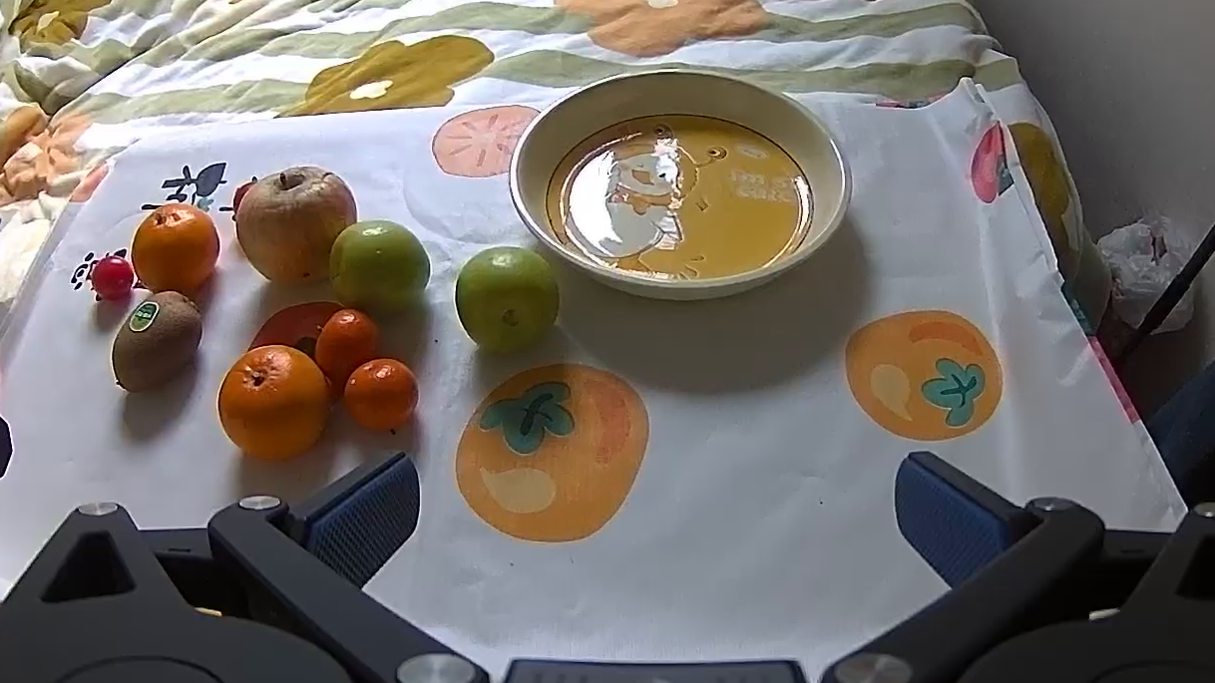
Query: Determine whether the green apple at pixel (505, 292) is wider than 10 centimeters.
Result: No
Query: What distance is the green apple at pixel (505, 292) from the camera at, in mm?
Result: 352 millimeters or so.
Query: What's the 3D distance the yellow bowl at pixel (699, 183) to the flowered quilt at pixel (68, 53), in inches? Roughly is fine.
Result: Approximately 46 inches.
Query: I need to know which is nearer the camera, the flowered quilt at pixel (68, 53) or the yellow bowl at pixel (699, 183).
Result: The yellow bowl is nearer.
